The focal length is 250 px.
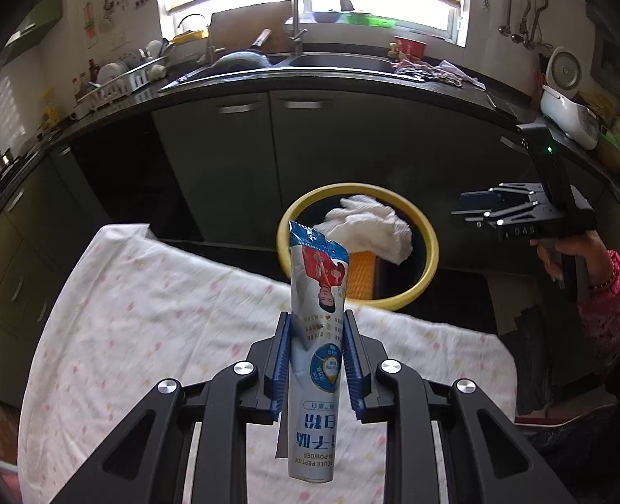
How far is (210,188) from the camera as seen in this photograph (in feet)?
2.726

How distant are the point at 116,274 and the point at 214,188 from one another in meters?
0.636

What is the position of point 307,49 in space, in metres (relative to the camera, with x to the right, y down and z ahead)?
(-0.010, -0.863, 0.807)

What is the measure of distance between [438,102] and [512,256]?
844mm

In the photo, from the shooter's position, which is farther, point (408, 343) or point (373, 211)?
point (373, 211)

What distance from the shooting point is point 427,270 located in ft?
1.001

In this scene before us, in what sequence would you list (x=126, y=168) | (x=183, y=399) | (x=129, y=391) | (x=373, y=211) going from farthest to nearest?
(x=126, y=168)
(x=373, y=211)
(x=129, y=391)
(x=183, y=399)

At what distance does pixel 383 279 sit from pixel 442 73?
76.7 centimetres

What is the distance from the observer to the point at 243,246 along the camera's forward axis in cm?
108.9

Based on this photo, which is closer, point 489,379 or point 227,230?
point 489,379

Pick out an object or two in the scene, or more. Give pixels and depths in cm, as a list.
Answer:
- table (160, 317): 22.2 cm

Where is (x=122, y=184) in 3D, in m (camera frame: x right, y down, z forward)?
(-0.815, -0.300, 0.841)

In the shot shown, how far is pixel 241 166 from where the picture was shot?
74.0cm

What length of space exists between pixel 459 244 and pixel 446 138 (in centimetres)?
49.2

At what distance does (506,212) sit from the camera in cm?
18.9

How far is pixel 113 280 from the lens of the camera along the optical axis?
247mm

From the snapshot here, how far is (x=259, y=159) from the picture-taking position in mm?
714

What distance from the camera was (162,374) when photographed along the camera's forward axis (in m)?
0.186
